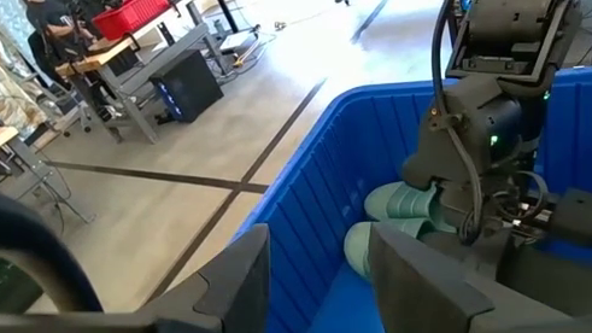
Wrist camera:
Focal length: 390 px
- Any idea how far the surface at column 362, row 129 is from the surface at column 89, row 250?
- About 257.4cm
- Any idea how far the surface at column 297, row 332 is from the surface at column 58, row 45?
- About 379.6cm
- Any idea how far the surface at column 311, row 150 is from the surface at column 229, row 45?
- About 440.0cm
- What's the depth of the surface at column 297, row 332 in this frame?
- About 53.5cm
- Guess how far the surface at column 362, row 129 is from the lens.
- About 63.6cm
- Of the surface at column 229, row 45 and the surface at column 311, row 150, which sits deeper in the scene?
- The surface at column 229, row 45
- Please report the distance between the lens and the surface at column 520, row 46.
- About 31.1cm
